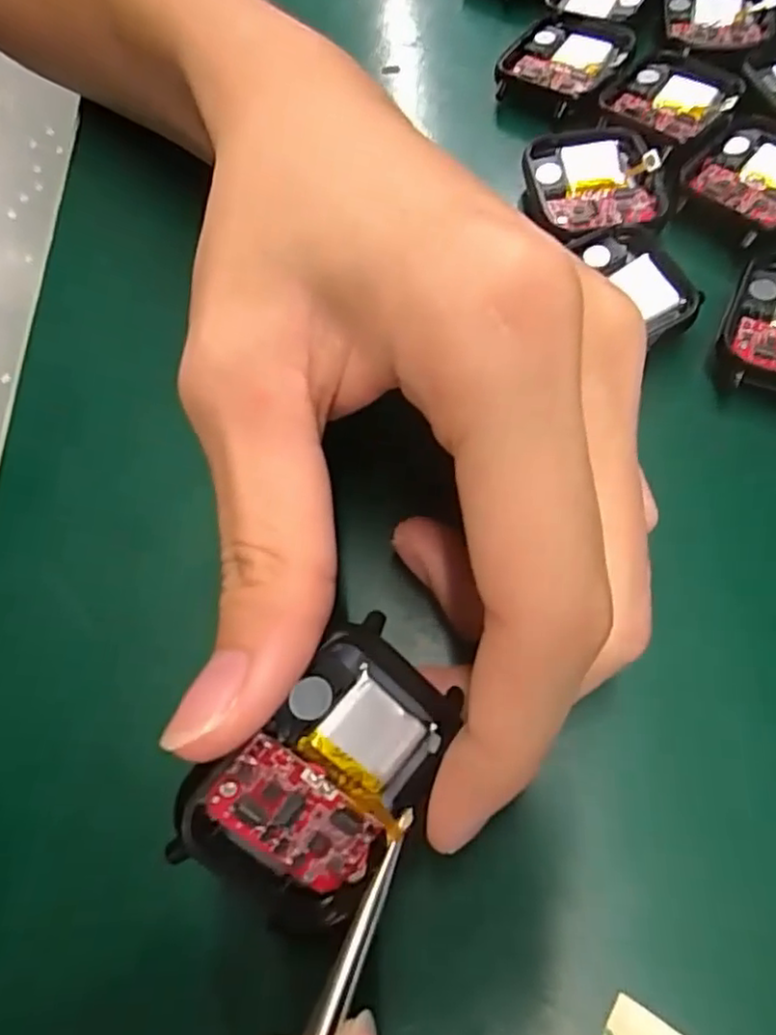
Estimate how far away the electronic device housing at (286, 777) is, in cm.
11.4
